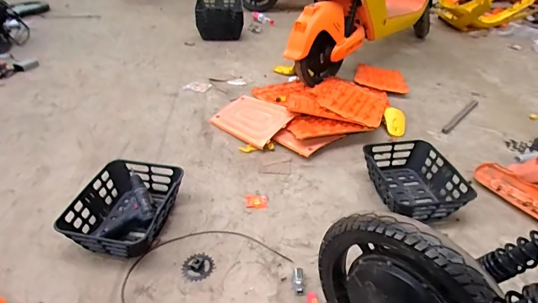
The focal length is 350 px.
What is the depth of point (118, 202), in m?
1.025
